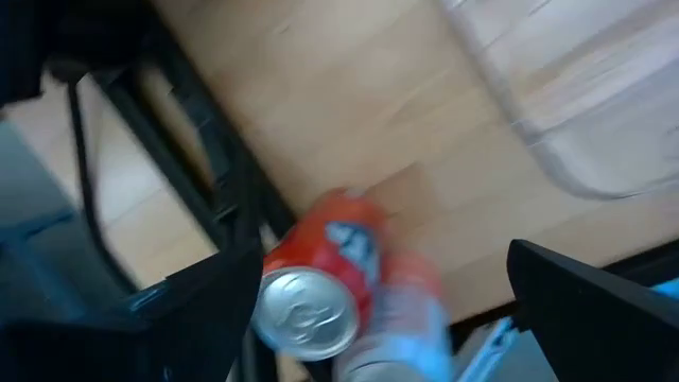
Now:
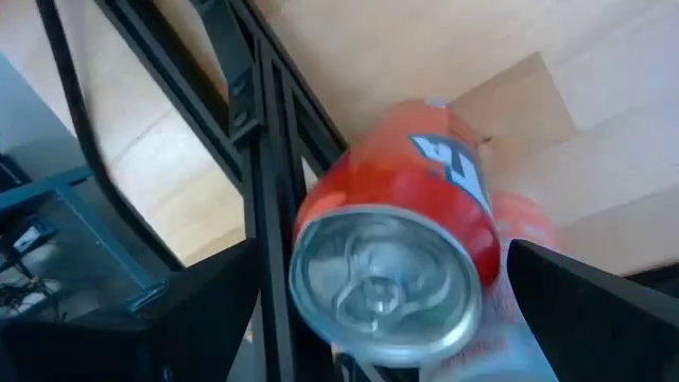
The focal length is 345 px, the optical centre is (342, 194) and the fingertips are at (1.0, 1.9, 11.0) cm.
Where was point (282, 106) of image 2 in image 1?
[251, 195]
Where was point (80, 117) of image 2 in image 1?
[86, 192]
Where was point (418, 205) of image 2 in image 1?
[325, 268]
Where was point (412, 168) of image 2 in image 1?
[323, 246]
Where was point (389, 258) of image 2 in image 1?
[310, 296]
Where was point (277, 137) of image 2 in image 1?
[247, 216]
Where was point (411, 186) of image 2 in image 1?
[321, 257]
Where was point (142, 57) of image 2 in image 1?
[147, 153]
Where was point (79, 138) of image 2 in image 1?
[82, 208]
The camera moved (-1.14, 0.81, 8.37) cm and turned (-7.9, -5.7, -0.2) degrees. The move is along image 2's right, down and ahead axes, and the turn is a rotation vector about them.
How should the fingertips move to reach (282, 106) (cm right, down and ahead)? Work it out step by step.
Same point in image 1: (251, 195)
Lens distortion: small
Without the rotation = (251, 195) rotated by (7.9, 5.7, 0.2) degrees = (286, 147)
Disparity in y = 147 - 106 = 41 px
Pixels from centre = 147 - 194 = -47 px
Depth = (focal length * move down - pixels from centre * move ahead) / disparity = (345 * 0.81 - (-47) * 8.37) / 41 = (279.45 - (-393.39)) / 41 = 672.84 / 41 = 16.4 cm
Right of the camera = (x - centre x) * depth / focal length = (282 - 342) * 16.4 / 345 = -2.9 cm
Down from the camera = (y - centre y) * depth / focal length = (106 - 194) * 16.4 / 345 = -4.2 cm
Offset = (right, down, depth) - fingertips = (-2.9, -4.2, 16.4) - (1.0, 1.9, 11.0) = (-3.9, -6.1, 5.4) cm
If I closed now, would that point be between the fingertips? no
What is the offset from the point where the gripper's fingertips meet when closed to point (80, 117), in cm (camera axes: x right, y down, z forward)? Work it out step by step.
Same point in image 1: (86, 192)
Lens distortion: small
Without the rotation = (86, 192) rotated by (7.9, 5.7, 0.2) degrees = (134, 145)
Disparity in x = 134 - 80 = 54 px
Pixels from centre = 134 - 342 = -208 px
Depth = (focal length * move right - pixels from centre * move ahead) / disparity = (345 * (-1.14) - (-208) * 8.37) / 54 = (-393.3 - (-1740.96)) / 54 = 1347.66 / 54 = 25.0 cm
Right of the camera: about -19.3 cm
Down from the camera: about -5.7 cm
Offset = (right, down, depth) - fingertips = (-19.3, -5.7, 25.0) - (1.0, 1.9, 11.0) = (-20.3, -7.6, 14.0) cm
If I closed now, would that point be between the fingertips? no
